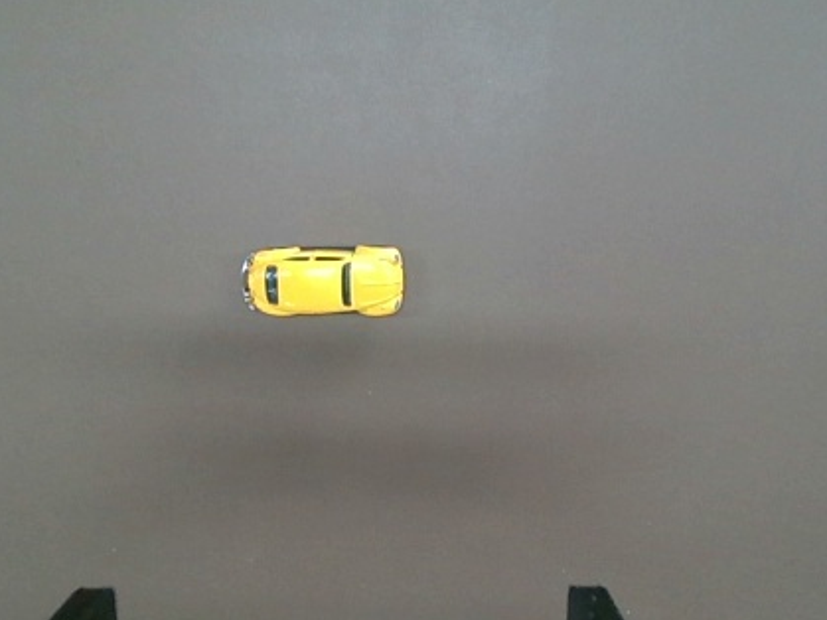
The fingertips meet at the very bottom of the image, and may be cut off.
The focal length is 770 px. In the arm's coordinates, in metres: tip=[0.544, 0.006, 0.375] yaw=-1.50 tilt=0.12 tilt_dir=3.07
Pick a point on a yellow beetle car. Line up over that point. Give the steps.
Yellow beetle car: at (289, 283)
Where the gripper would land: (385, 297)
Offset right in the image ≈ -0.063 m
Offset up in the image ≈ 0.013 m
Image right, in the arm's axes = (cos(yaw), sin(yaw)) = (cos(-1.50), sin(-1.50)) = (0.071, -0.997)
Image up, in the arm's axes = (-sin(yaw), cos(yaw)) = (0.997, 0.071)
Move = offset right * image right + offset up * image up = -0.063 * (0.071, -0.997) + 0.013 * (0.997, 0.071) = (0.008, 0.064) m
New position = tip + move = (0.544, 0.006) + (0.008, 0.064) = (0.552, 0.070) m
Length of the move = sqrt(0.008^2 + 0.064^2) = 0.064 m
Lined up already (within 0.02 m)? 0.064 >= 0.02, so no
